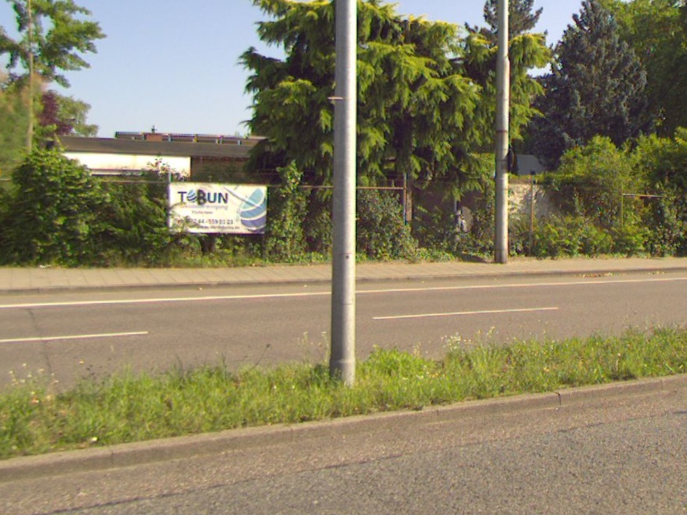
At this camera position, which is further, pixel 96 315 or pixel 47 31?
pixel 47 31

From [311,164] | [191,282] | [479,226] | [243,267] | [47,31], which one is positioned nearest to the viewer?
[191,282]

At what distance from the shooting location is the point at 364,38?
18.9 metres

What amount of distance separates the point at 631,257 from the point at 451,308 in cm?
1156

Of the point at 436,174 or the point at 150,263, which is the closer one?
the point at 150,263

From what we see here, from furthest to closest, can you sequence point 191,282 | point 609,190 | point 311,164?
point 609,190, point 311,164, point 191,282

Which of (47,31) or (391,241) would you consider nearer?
(391,241)

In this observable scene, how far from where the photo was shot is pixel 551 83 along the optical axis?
50.5 m

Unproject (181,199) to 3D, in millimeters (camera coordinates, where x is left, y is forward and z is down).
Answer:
(3337, 17353, -1191)

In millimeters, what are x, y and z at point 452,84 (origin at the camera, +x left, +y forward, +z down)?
(-2617, 18504, -3963)

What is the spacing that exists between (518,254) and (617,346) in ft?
43.4

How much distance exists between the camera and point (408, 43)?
17.5 meters

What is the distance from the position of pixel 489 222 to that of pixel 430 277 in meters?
3.34

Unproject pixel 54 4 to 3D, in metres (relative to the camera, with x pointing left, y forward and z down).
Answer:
(10.47, 30.39, -9.00)

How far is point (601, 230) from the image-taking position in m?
23.3

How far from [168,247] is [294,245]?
8.94ft

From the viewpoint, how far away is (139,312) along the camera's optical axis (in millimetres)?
11243

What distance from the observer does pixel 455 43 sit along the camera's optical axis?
62.8 feet

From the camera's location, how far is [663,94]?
6203 centimetres

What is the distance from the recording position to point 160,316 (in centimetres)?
1078

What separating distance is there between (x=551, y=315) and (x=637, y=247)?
512 inches

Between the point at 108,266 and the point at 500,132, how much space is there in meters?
9.40

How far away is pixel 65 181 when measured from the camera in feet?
56.7
